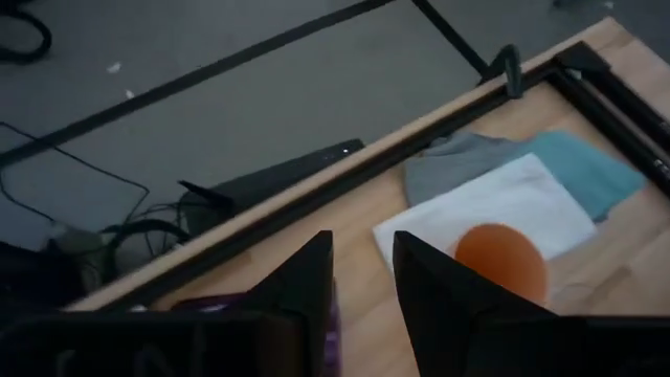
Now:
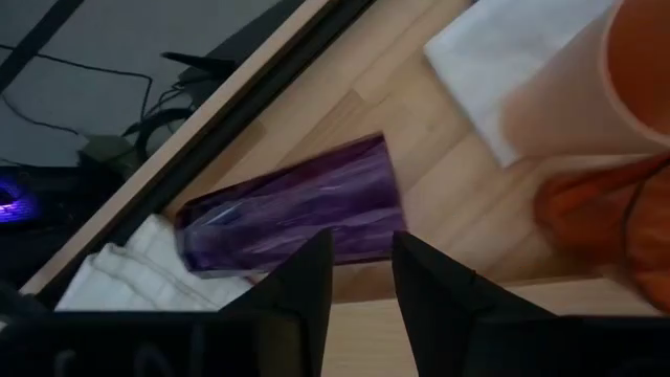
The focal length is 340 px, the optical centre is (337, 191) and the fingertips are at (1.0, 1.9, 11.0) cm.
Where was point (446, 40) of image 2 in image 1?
[387, 227]
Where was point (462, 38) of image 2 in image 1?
[397, 228]
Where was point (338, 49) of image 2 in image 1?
[317, 218]
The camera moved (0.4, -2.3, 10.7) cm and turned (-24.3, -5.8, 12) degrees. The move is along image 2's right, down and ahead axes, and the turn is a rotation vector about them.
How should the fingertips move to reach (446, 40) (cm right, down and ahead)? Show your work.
In image 1: (387, 227)
Lens distortion: small
With the camera's turn undone = (387, 227) rotated by (24.3, 5.8, -12) degrees = (418, 63)
Shift in x = 418 − 446 = -28 px
Pixels from centre = 418 − 337 = 81 px
Depth = (focal length × move right − pixels from centre × move ahead) / shift = (340 × 0.4 − 81 × 10.7) / (-28) = (136 − 866.7) / (-28) = -730.7 / (-28) = 26.1 cm
Right of the camera ≈ 8.5 cm
Down from the camera ≈ -11.7 cm
Offset = (right, down, depth) − fingertips = (8.5, -11.7, 26.1) − (1.0, 1.9, 11.0) = (7.5, -13.6, 15.1) cm
Between the fingers? no
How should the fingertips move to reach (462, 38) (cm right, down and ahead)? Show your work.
In image 1: (397, 228)
Lens distortion: small
With the camera's turn undone = (397, 228) rotated by (24.3, 5.8, -12) degrees = (429, 61)
Shift in x = 429 − 462 = -33 px
Pixels from centre = 429 − 337 = 92 px
Depth = (focal length × move right − pixels from centre × move ahead) / shift = (340 × 0.4 − 92 × 10.7) / (-33) = (136 − 984.4) / (-33) = -848.4 / (-33) = 25.7 cm
Right of the camera = (x − centre x) × depth / focal length = (462 − 337) × 25.7 / 340 = 9.4 cm
Down from the camera = (y − centre y) × depth / focal length = (38 − 191) × 25.7 / 340 = -11.6 cm
Offset = (right, down, depth) − fingertips = (9.4, -11.6, 25.7) − (1.0, 1.9, 11.0) = (8.4, -13.5, 14.7) cm
Between the fingers? no
